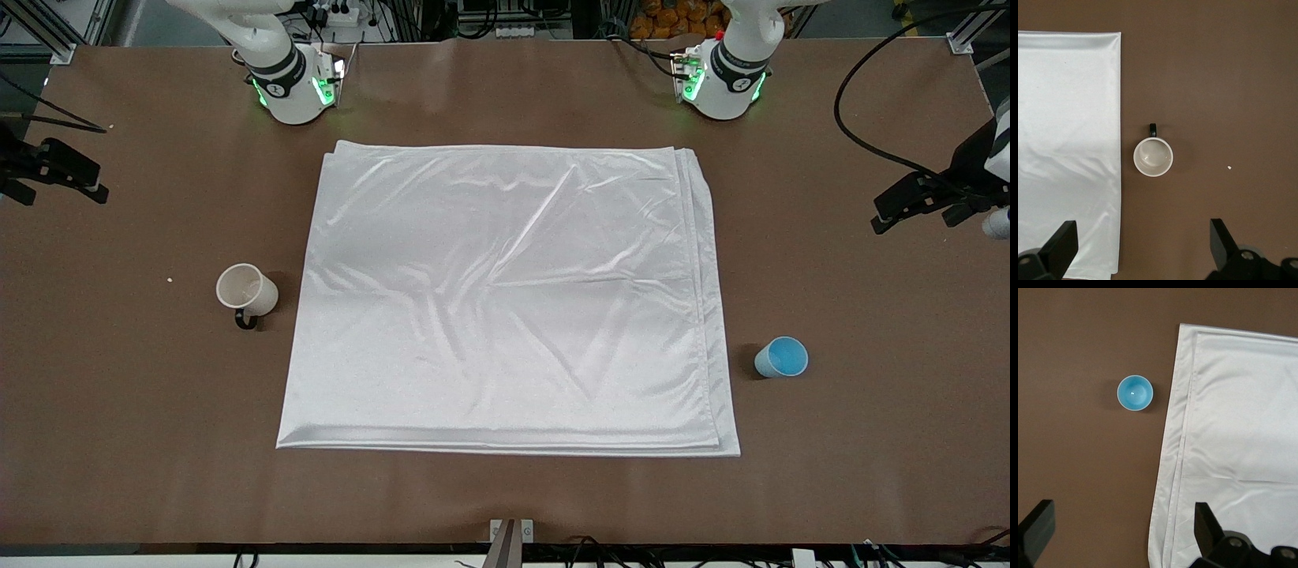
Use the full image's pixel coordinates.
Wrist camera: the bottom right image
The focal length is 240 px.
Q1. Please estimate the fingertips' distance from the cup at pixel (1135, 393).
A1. The fingertips are 444 mm from the cup at pixel (1135, 393).

